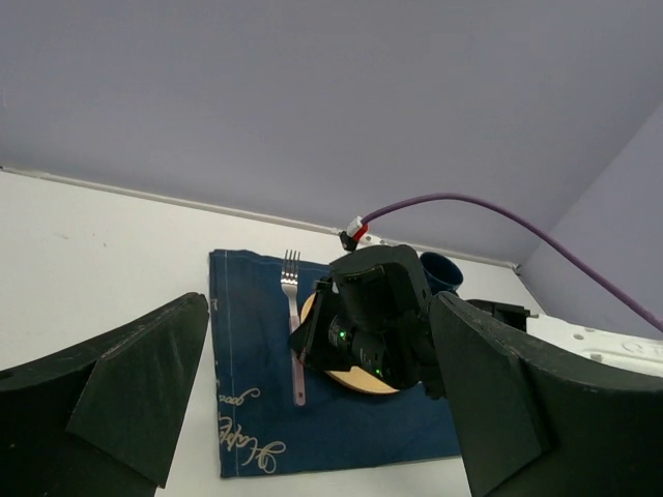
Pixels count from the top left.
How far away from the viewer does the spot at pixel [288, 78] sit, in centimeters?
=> 65.6 cm
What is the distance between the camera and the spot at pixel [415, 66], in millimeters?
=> 686 mm
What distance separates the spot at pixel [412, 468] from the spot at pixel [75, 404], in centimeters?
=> 50.7 cm
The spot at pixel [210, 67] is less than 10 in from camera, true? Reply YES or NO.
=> NO
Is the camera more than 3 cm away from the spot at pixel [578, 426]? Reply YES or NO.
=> YES
